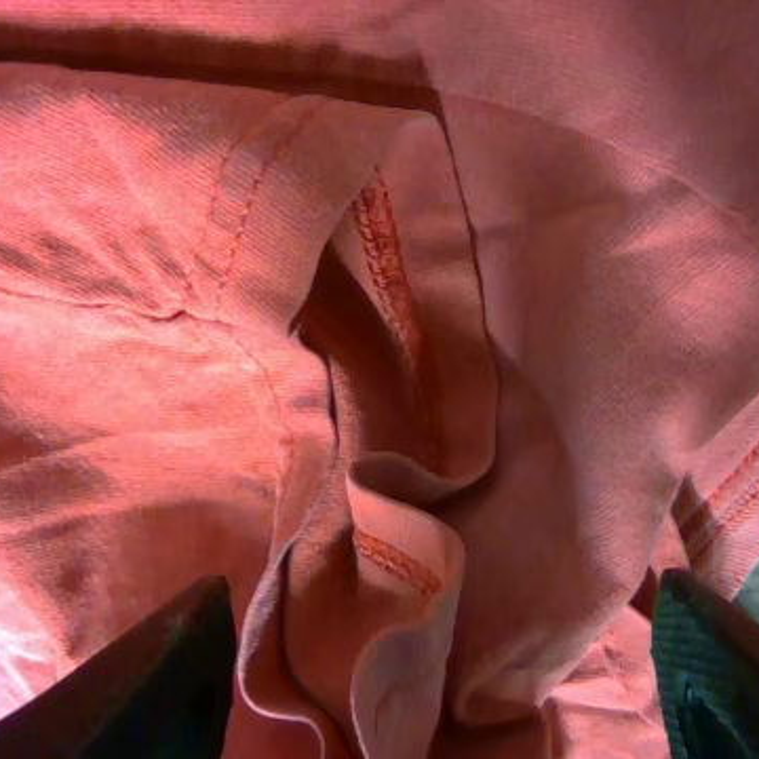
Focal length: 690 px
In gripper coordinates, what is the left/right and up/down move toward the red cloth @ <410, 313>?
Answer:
Left by 0.5 centimeters, up by 3.0 centimeters.
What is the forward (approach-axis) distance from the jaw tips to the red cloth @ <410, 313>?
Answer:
4.6 centimeters.
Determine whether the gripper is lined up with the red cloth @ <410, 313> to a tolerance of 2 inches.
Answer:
Yes.
